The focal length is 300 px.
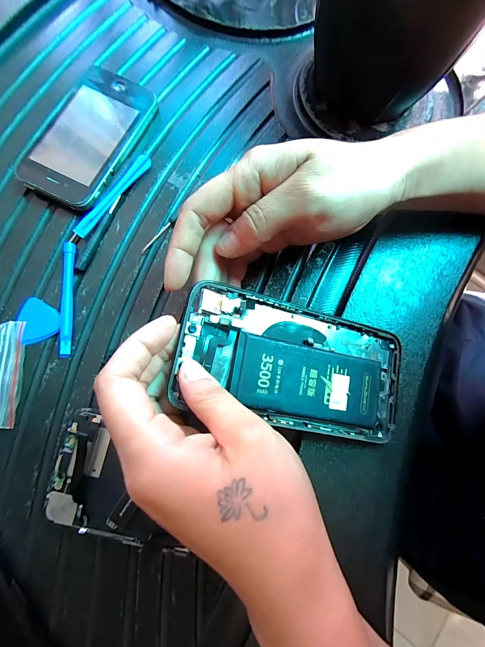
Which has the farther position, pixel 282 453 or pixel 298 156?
pixel 298 156

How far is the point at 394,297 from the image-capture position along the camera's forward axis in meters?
0.227

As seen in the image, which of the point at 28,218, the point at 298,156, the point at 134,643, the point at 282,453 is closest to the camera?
the point at 282,453

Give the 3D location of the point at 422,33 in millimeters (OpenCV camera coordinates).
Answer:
(112, -181, 185)

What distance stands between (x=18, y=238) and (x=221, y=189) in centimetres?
17.3

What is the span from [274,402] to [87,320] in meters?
0.146

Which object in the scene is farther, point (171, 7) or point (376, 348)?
point (171, 7)

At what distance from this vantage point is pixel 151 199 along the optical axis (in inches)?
9.22

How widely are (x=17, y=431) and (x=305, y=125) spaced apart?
326 mm

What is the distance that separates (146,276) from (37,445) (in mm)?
136

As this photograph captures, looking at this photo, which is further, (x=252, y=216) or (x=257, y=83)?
(x=257, y=83)

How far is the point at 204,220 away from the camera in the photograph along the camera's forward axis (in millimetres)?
169

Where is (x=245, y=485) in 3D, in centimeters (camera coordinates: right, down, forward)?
(0.1, 6.1, 11.2)

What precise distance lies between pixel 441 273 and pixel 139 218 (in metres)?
0.239

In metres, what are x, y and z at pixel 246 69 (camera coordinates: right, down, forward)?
(0.003, -0.225, 0.264)

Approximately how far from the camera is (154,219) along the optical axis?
23.1cm

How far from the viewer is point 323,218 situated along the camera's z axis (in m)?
0.156

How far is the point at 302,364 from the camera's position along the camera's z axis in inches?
7.37

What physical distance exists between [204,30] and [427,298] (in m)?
0.315

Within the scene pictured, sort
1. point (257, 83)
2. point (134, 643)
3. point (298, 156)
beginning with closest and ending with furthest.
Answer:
point (298, 156) → point (134, 643) → point (257, 83)

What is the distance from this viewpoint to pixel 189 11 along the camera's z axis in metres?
0.276

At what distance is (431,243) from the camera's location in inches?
9.28

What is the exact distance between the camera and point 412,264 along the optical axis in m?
0.231
